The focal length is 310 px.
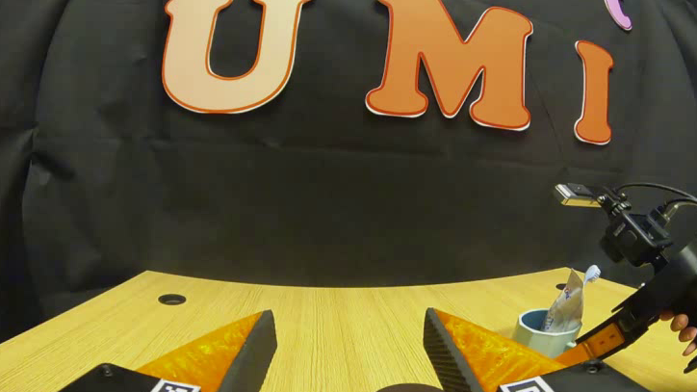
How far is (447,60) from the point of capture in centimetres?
58.3

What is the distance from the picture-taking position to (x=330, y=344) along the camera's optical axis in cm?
43.2

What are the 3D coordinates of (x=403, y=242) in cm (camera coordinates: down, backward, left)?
(11.4, -65.0, -11.9)

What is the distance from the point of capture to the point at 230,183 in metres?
0.598

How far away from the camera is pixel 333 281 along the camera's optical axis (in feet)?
2.116

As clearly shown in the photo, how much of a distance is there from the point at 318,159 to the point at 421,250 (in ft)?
1.034

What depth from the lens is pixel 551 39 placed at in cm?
59.6

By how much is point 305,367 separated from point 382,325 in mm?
176

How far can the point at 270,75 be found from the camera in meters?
0.553

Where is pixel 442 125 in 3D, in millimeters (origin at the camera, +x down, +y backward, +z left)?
(-169, -620, -200)

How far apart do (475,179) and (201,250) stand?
63.1 cm

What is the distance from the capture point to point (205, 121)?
57.4 cm

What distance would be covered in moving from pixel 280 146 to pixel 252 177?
91 millimetres

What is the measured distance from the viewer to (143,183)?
1.905 feet

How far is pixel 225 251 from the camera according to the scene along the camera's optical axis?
61.9 cm

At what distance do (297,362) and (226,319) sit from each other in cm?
16.9

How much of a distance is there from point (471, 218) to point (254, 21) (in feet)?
2.248

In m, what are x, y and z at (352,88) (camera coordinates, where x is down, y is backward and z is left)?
(-0.244, -0.581, -0.009)
